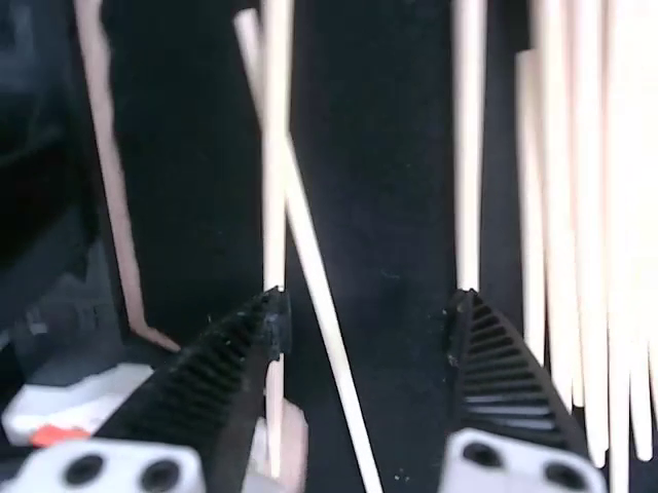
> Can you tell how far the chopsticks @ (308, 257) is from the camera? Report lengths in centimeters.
14.0 centimetres
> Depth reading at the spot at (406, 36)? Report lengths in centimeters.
11.2 centimetres
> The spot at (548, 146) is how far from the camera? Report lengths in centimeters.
12.5 centimetres
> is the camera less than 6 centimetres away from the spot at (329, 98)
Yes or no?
No
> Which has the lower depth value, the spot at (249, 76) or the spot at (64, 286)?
The spot at (249, 76)
